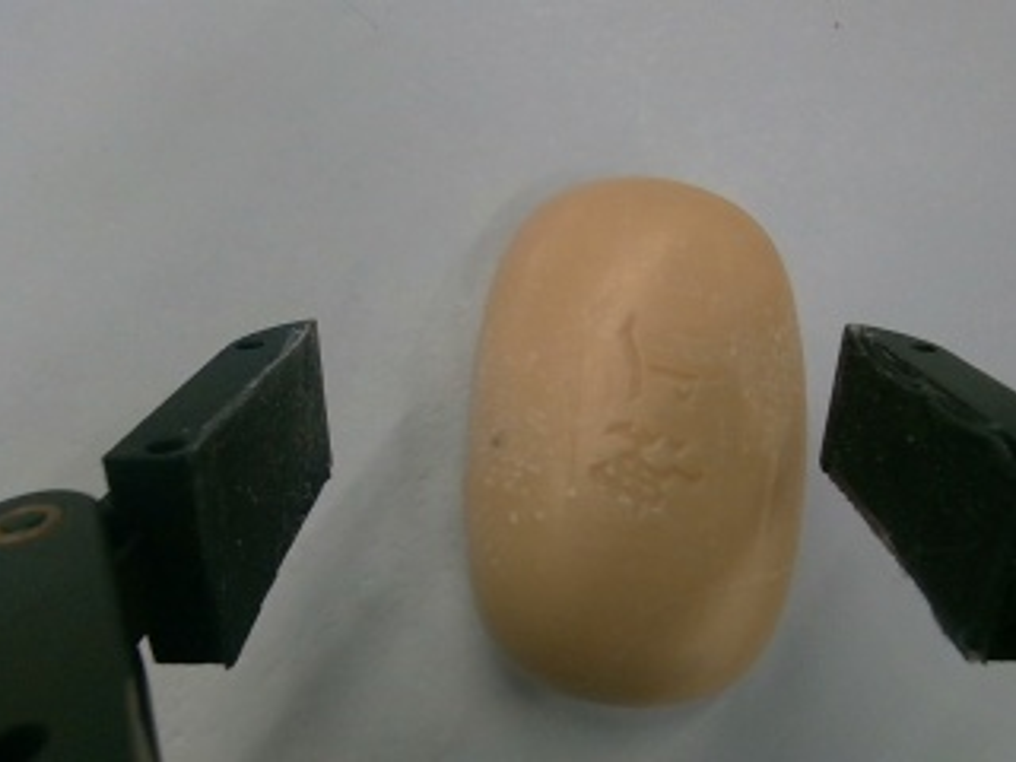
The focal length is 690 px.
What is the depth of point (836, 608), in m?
0.131
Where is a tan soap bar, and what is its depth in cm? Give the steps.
Position in the image: (639, 423)
Edges: (624, 703), (651, 180)
Span in pixels = √((651 - 624)² + (703 - 180)²) = 524 px
Real span ≈ 9.0 cm
Depth = focal length × real span / span in pixels = 690 × 9.0 / 524 = 11.9 cm
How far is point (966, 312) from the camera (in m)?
0.146
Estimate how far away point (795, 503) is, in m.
0.110
